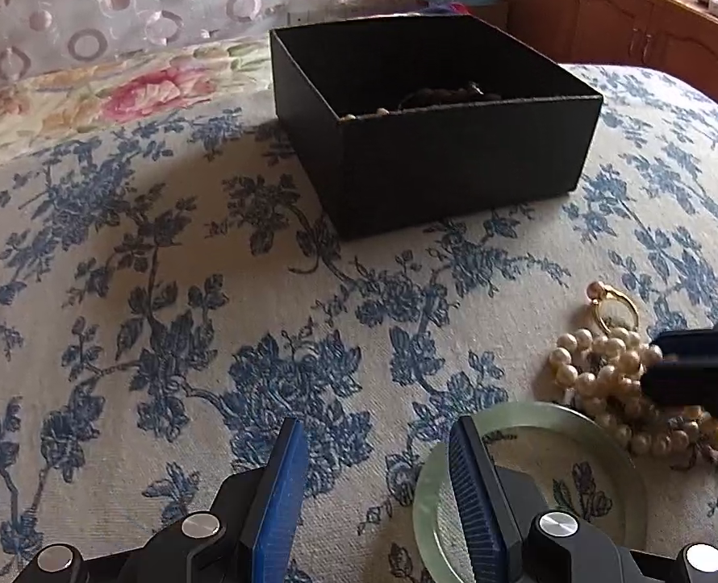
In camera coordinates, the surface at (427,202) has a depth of 20.6 centimeters.
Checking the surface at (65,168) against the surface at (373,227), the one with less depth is the surface at (373,227).
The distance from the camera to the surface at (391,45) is 26.7 centimeters.
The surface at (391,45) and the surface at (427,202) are 12.5 centimeters apart.
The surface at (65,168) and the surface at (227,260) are 15.1 centimeters apart.
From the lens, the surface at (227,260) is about 20.0 centimeters away.
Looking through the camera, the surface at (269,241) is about 20.8 centimeters away.
